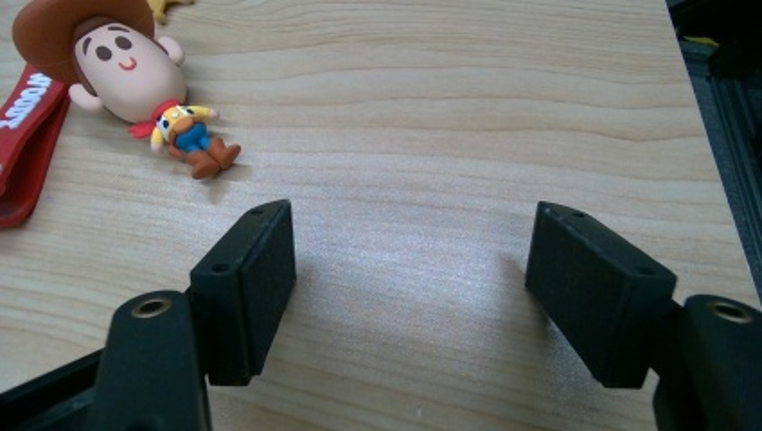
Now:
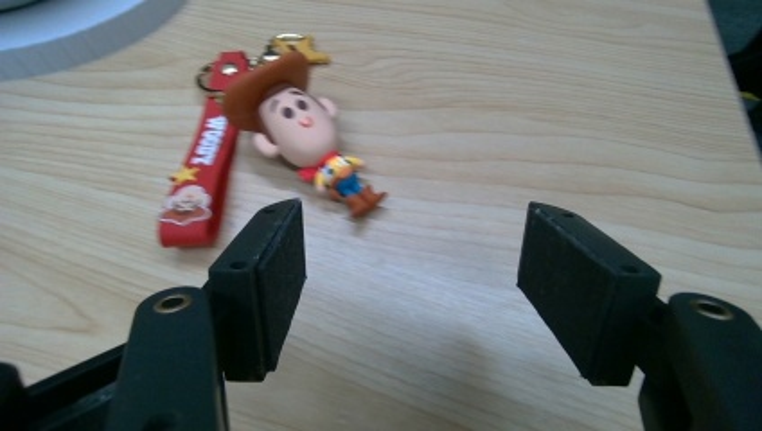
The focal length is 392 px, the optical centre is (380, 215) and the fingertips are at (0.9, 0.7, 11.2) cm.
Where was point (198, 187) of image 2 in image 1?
out of view
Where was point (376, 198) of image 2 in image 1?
[227, 153]
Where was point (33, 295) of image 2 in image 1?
out of view
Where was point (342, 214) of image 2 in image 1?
[190, 177]
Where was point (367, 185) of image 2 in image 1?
[217, 139]
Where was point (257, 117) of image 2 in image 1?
[74, 63]
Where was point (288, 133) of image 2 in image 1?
[107, 80]
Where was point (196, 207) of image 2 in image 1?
out of view
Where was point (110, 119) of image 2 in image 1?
out of view
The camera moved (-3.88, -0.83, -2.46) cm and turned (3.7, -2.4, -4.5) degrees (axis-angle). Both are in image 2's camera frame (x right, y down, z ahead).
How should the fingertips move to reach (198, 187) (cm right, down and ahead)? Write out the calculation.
In image 1: out of view, so can't triangulate
Depth ≈ 14.2 cm
Right of the camera = (x - centre x) * depth / focal length = (198 - 380) * 14.2 / 392 = -6.6 cm
Down from the camera = (y - centre y) * depth / focal length = (187 - 215) * 14.2 / 392 = -1.0 cm
From the fingertips = (right, down, depth) - fingertips = (-6.6, -1.0, 14.2) - (0.9, 0.7, 11.2) = (-7.5, -1.7, 3.0) cm
Is that point where the fingertips would close? no
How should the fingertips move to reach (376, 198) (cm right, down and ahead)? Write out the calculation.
In image 1: (227, 153)
Lens distortion: small
With the camera's turn undone = (227, 153) rotated by (-3.7, 2.4, 4.5) degrees = (251, 169)
Disparity in x = 251 - 376 = -125 px
Pixels from centre = 251 - 380 = -129 px
Depth = (focal length * move right - pixels from centre * move ahead) / disparity = (392 * (-3.88) - (-129) * (-2.46)) / (-125) = (-1520.96 - 317.34) / (-125) = -1838.3 / (-125) = 14.7 cm
Right of the camera = (x - centre x) * depth / focal length = (376 - 380) * 14.7 / 392 = -0.1 cm
Down from the camera = (y - centre y) * depth / focal length = (198 - 215) * 14.7 / 392 = -0.6 cm
From the fingertips = (right, down, depth) - fingertips = (-0.1, -0.6, 14.7) - (0.9, 0.7, 11.2) = (-1.0, -1.3, 3.5) cm
Is that point where the fingertips would close? no
